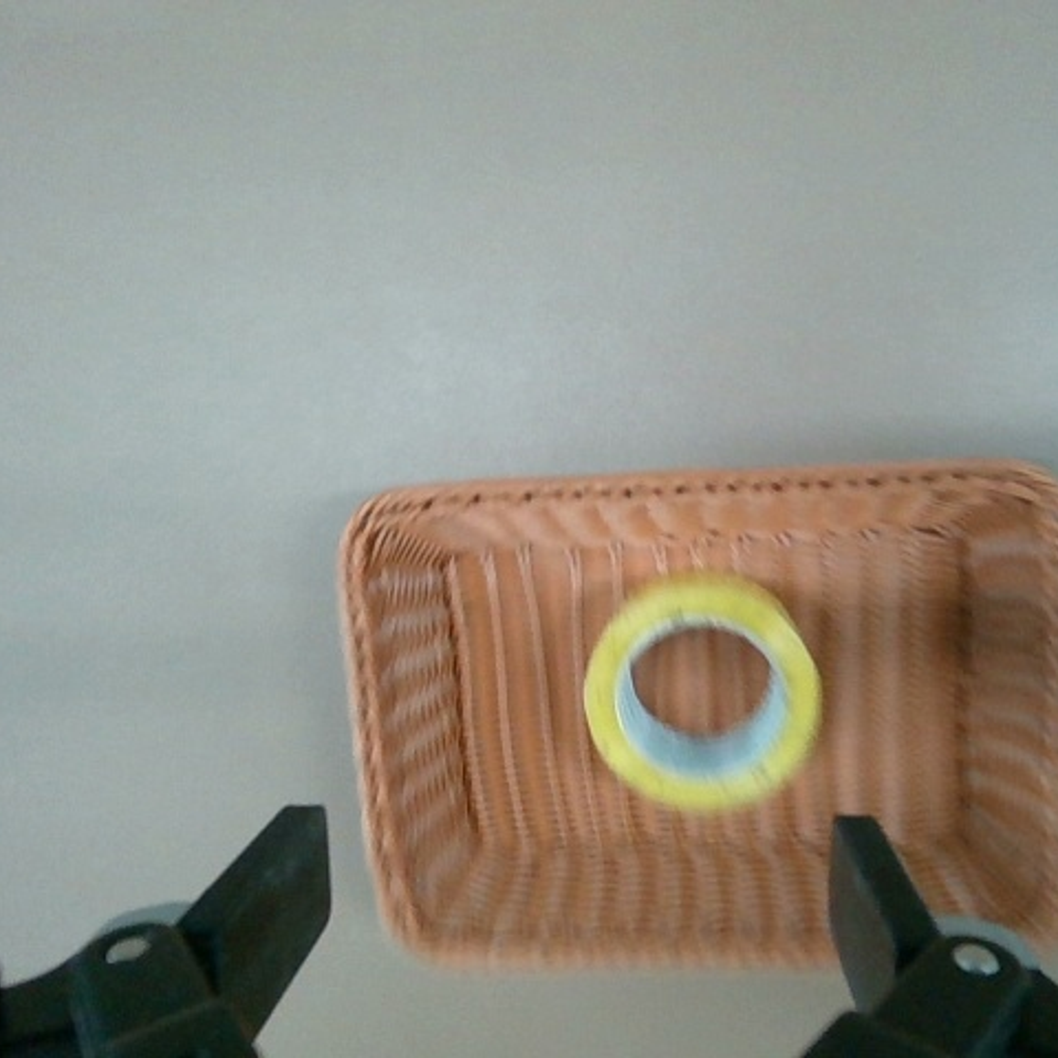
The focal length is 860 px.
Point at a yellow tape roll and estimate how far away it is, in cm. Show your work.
Position in the image: (704, 772)
Edge pixels: (585, 692), (821, 692)
Apparent span = 821 - 585 = 236 px
Physical span ≈ 11.4 cm
Depth = focal length · physical span / apparent span = 860 · 11.4 / 236 = 41.5 cm
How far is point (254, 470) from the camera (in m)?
0.466
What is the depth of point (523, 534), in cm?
44.0
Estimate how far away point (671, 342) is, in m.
0.443
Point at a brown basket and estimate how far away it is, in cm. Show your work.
Position in the image: (929, 578)
Edge pixels: (709, 473), (726, 962)
Apparent span = √((726 - 709)² + (962 - 473)²) = 489 px
Physical span ≈ 24.0 cm
Depth = focal length · physical span / apparent span = 860 · 24.0 / 489 = 42.2 cm
